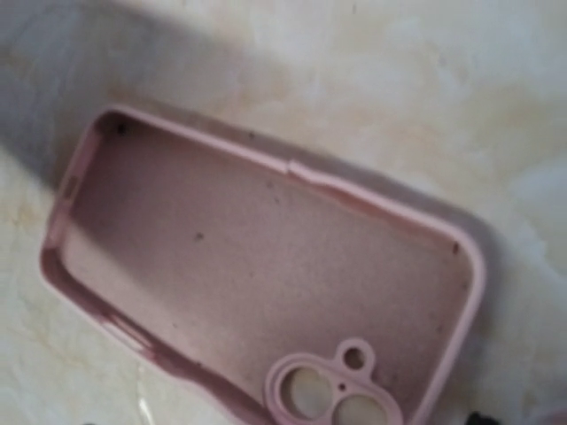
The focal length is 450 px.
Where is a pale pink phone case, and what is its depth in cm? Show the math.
Location: (243, 266)
Opposite edges: (206, 392), (305, 163)
Size in pixels = √((305 - 206)² + (392 - 163)²) = 249 px
Actual size ≈ 8.1 cm
Depth = focal length · actual size / size in pixels = 450 · 8.1 / 249 = 14.6 cm
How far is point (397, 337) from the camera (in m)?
0.122
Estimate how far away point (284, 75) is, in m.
0.150
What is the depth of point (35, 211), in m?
0.190
